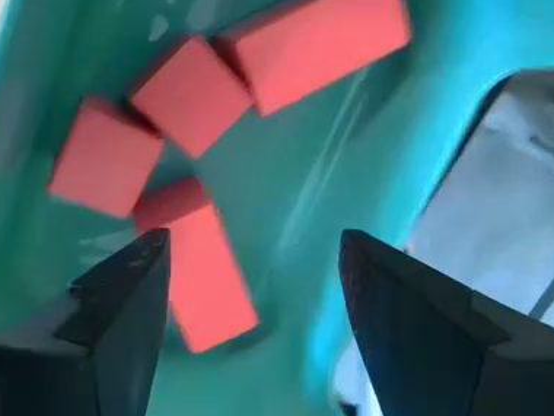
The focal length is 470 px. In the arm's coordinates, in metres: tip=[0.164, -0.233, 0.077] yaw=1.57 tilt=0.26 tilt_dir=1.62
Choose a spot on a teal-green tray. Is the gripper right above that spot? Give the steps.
Teal-green tray: pixel (480, 37)
Going straight down, the gripper lands at: (188, 148)
Offset right in the image ≈ 0.096 m
Offset up in the image ≈ 0.044 m
Image right, in the arm's axes = (cos(yaw), sin(yaw)) = (cos(1.57), sin(1.57)) = (0.001, 1.000)
Image up, in the arm's axes = (-sin(yaw), cos(yaw)) = (-1.000, 0.001)
Move = offset right × image right + offset up × image up = 0.096 × (0.001, 1.000) + 0.044 × (-1.000, 0.001) = (-0.044, 0.096) m
Goal = tip + move = (0.164, -0.233) + (-0.044, 0.096) = (0.120, -0.137) m
Distance to move = √((-0.044)² + 0.096²) = 0.106 m
Lined up (within 0.02 m)? 0.106 ≥ 0.02, so no
